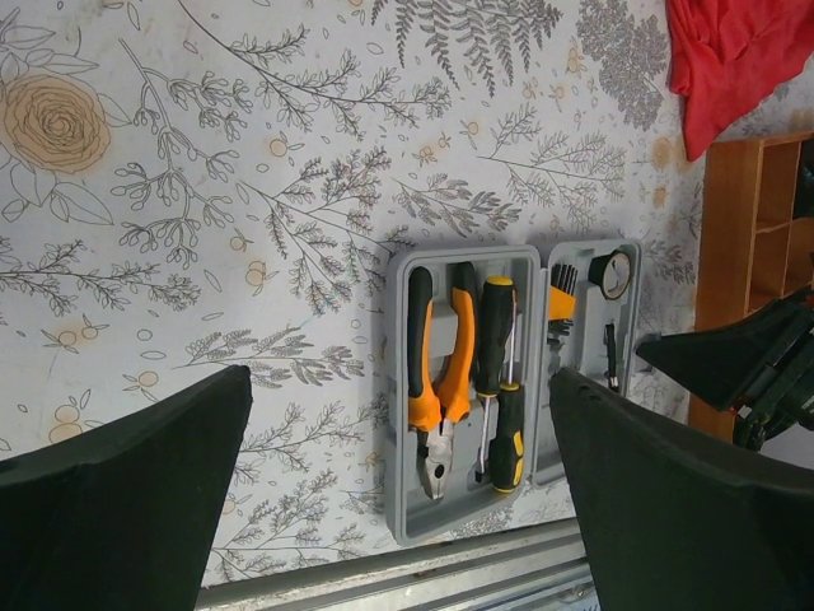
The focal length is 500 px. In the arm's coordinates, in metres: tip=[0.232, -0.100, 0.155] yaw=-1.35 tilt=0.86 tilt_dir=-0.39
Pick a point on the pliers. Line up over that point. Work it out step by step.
Pliers: at (436, 413)
Spot straight below the gripper: (250, 299)
Gap right in the image ≈ 0.109 m
Gap up in the image ≈ -0.082 m
Image right, in the arm's axes = (cos(yaw), sin(yaw)) = (cos(-1.35), sin(-1.35)) = (0.219, -0.976)
Image up, in the arm's axes = (-sin(yaw), cos(yaw)) = (0.976, 0.219)
Move = gap right × image right + gap up × image up = 0.109 × (0.219, -0.976) + (-0.082) × (0.976, 0.219) = (-0.056, -0.124) m
Goal = tip + move = (0.232, -0.100) + (-0.056, -0.124) = (0.176, -0.224) m
Length of the move = √((-0.056)² + (-0.124)²) = 0.136 m
Lined up already (within 0.02 m)? 0.136 ≥ 0.02, so no
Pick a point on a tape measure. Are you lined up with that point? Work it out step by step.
Tape measure: at (612, 270)
Spot straight below the gripper: (250, 299)
Gap right in the image ≈ 0.292 m
Gap up in the image ≈ 0.000 m
Image right, in the arm's axes = (cos(yaw), sin(yaw)) = (cos(-1.35), sin(-1.35)) = (0.219, -0.976)
Image up, in the arm's axes = (-sin(yaw), cos(yaw)) = (0.976, 0.219)
Move = gap right × image right + gap up × image up = 0.292 × (0.219, -0.976) + 0.000 × (0.976, 0.219) = (0.064, -0.285) m
Goal = tip + move = (0.232, -0.100) + (0.064, -0.285) = (0.296, -0.385) m
Length of the move = √(0.064² + (-0.285)²) = 0.292 m
Lined up (within 0.02 m)? 0.292 ≥ 0.02, so no
